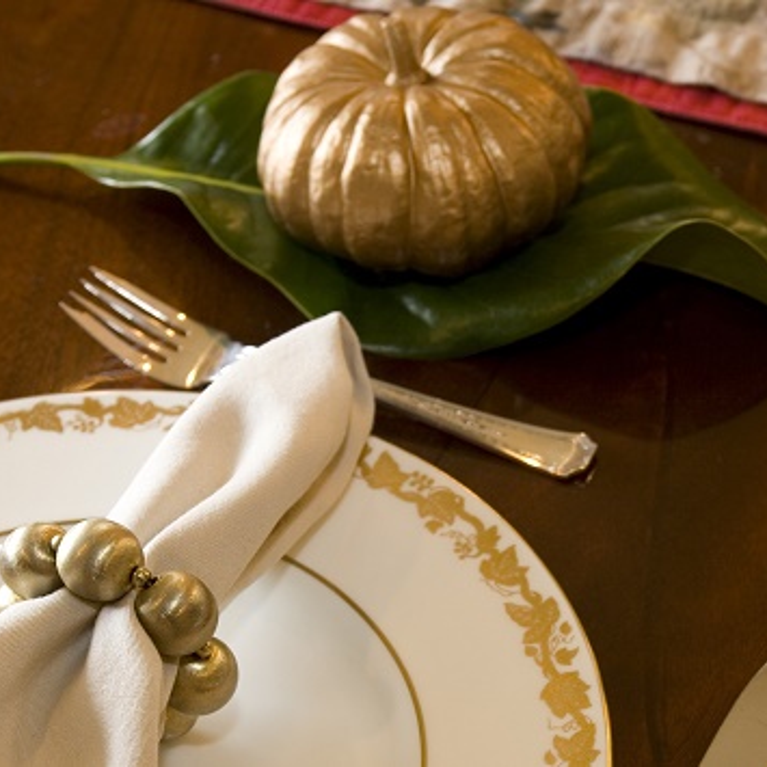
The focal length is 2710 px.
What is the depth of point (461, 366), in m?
0.837
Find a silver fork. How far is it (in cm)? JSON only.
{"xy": [214, 353], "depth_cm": 82.7}
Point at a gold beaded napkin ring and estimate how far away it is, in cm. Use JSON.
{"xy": [154, 603], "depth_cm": 66.6}
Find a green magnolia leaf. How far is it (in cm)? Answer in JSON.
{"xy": [493, 299], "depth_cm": 85.0}
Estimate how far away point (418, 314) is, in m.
0.850
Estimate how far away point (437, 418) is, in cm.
80.3
